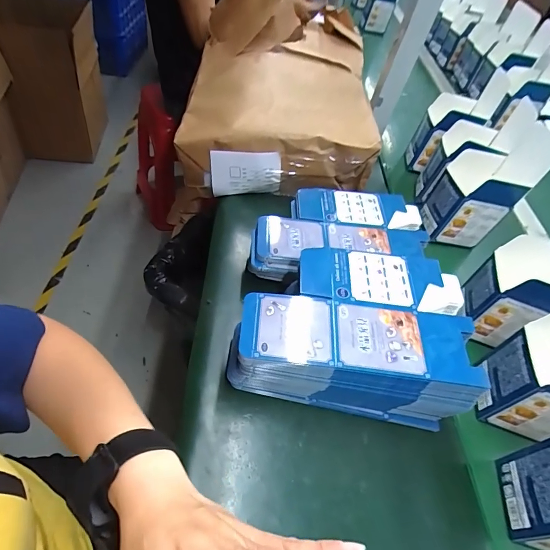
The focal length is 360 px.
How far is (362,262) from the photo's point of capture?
1.464ft

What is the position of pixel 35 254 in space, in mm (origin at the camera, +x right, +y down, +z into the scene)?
(-913, -76, 1290)

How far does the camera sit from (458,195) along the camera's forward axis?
629 mm

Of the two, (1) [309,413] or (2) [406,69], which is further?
(2) [406,69]

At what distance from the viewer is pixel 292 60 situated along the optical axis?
774mm

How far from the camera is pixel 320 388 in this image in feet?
1.280

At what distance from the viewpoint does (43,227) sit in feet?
4.577

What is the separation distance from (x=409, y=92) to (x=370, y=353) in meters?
1.082

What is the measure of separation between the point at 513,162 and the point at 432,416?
0.421m

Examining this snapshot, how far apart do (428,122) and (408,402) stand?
618 millimetres

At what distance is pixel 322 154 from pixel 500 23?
836 mm

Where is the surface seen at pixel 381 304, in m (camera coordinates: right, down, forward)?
(0.111, 0.036, 0.412)

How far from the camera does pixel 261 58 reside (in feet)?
2.494

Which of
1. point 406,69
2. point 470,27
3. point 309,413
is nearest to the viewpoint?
point 309,413

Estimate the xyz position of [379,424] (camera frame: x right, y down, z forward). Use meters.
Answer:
(0.117, 0.174, 0.422)

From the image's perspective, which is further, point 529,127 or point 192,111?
point 192,111

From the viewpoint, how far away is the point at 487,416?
0.446m

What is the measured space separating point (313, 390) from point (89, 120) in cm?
167.6

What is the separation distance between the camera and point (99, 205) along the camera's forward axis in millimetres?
1578

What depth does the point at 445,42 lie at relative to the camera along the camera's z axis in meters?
1.171

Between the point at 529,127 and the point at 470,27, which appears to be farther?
the point at 470,27

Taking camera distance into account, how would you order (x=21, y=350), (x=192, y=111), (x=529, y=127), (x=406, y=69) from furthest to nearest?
1. (x=406, y=69)
2. (x=192, y=111)
3. (x=529, y=127)
4. (x=21, y=350)

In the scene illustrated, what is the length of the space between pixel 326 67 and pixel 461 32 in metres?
0.603
